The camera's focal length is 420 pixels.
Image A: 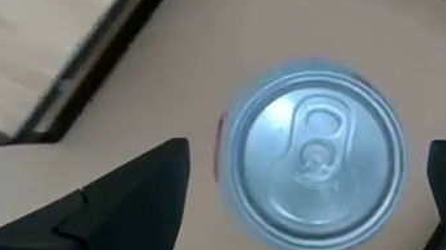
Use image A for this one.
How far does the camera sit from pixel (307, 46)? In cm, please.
24.7
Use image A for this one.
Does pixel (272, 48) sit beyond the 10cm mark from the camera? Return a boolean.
true
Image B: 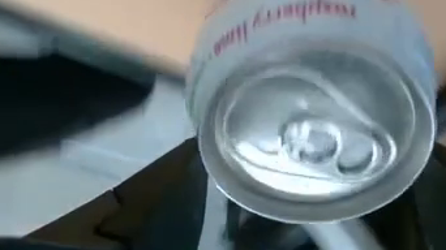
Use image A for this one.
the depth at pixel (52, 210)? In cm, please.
7.2
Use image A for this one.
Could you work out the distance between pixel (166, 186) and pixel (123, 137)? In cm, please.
17.0
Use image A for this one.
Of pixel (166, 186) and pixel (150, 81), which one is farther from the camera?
pixel (150, 81)
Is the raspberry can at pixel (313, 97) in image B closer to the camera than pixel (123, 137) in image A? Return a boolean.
true
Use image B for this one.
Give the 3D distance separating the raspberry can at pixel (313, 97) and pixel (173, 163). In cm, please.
3.3
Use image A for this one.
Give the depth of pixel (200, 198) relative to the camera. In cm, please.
25.0
